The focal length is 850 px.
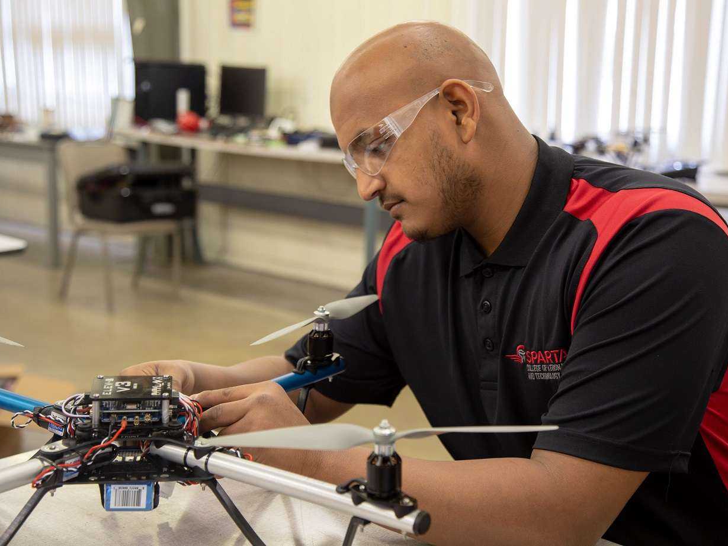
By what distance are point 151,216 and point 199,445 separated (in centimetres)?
419

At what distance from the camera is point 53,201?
5.83 m

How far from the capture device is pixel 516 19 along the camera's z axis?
4.63 meters

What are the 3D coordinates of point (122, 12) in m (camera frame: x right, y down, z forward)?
(-1.91, -2.06, 6.76)

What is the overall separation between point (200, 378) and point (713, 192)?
2558 mm

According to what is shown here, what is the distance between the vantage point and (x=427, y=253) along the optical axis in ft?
4.37

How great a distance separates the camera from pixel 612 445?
93 cm

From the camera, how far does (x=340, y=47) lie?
5330 mm

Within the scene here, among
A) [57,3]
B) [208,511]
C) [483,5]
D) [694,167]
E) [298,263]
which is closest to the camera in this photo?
[208,511]

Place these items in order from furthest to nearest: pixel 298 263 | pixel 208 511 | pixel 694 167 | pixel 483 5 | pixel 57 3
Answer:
pixel 57 3, pixel 298 263, pixel 483 5, pixel 694 167, pixel 208 511

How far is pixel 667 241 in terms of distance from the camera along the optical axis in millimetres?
990

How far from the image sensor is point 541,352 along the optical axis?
43.6 inches

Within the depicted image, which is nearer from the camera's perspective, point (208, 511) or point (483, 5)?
point (208, 511)

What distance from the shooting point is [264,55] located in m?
5.80

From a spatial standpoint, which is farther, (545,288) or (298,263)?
(298,263)

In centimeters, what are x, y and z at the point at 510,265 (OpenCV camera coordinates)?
(20, -1, 118)

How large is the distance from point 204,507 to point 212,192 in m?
5.10

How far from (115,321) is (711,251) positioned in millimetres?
3940

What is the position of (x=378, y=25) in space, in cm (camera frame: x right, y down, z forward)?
(9, -149, 512)

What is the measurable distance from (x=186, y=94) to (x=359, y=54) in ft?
15.5

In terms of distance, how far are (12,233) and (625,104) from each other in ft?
17.1

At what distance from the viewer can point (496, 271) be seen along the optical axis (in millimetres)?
1200

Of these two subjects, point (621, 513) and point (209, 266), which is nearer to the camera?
point (621, 513)
